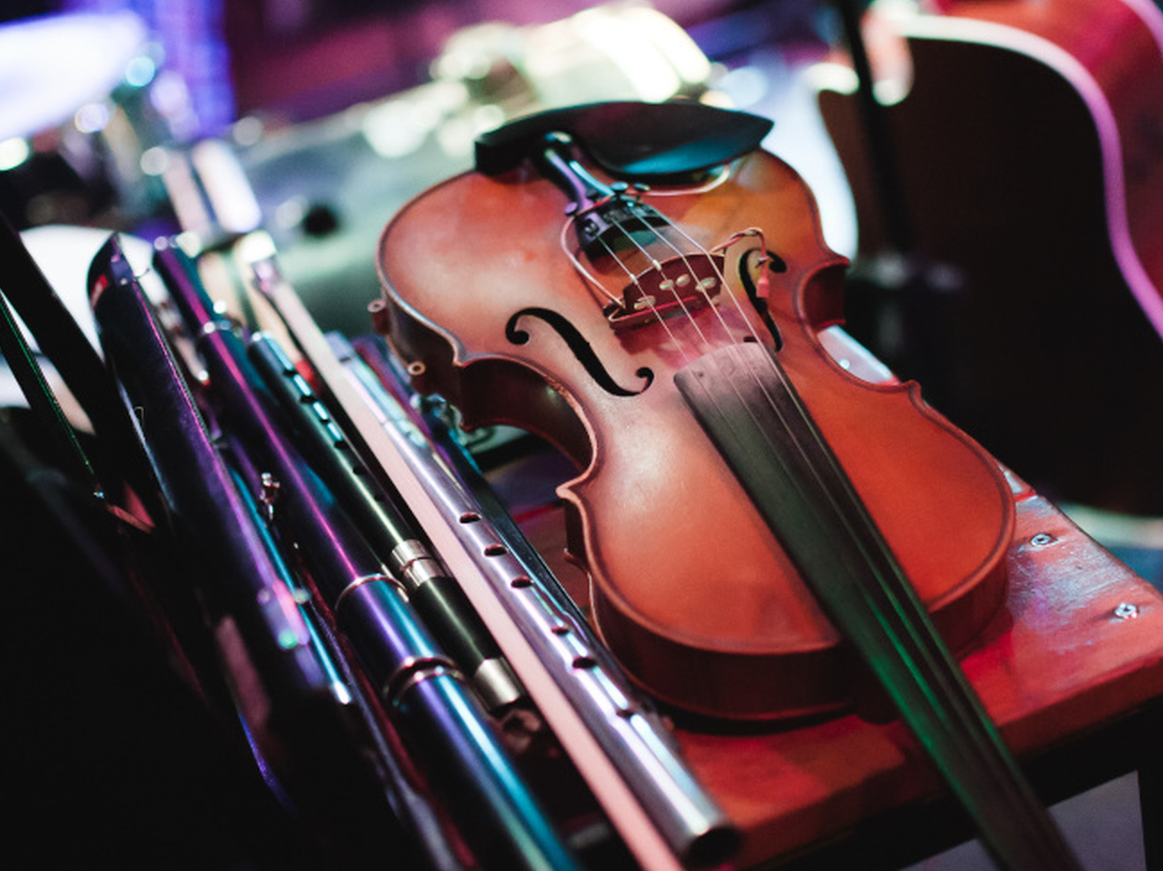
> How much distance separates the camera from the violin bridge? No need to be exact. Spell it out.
Fifty-three centimetres.
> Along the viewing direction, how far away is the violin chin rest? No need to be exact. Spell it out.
Sixty-one centimetres.
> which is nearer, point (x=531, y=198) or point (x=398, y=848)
Point (x=398, y=848).
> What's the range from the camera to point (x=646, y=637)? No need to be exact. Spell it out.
Forty-two centimetres.
